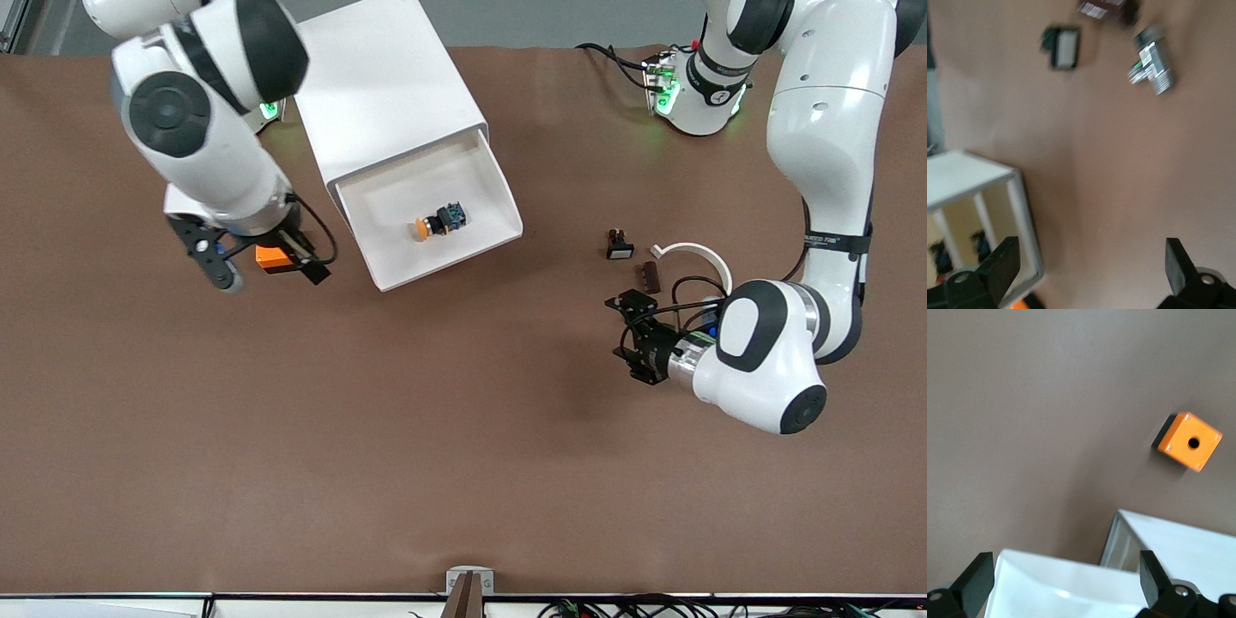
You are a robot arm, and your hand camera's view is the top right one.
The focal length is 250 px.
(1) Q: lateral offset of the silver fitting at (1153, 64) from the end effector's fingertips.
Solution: Right: 5 cm.
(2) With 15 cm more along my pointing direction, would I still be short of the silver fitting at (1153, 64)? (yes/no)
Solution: No.
